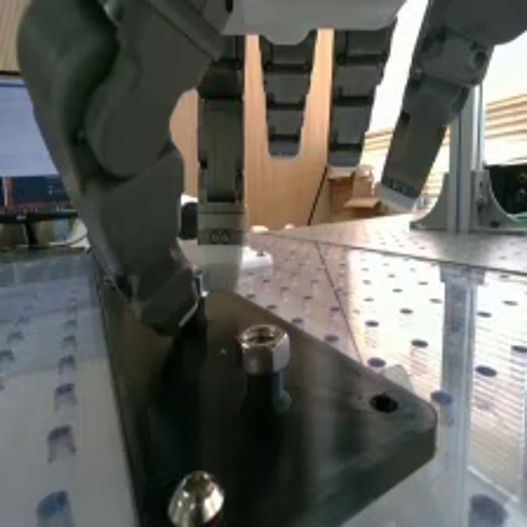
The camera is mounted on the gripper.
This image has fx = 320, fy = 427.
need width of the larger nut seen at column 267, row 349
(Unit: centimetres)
It's about 1 centimetre across.
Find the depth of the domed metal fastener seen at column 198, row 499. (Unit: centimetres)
Roughly 6 centimetres.
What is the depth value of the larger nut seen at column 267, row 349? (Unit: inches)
It's roughly 3 inches from the lens.
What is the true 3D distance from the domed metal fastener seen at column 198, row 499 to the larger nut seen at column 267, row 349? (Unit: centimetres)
Best guess: 3 centimetres.
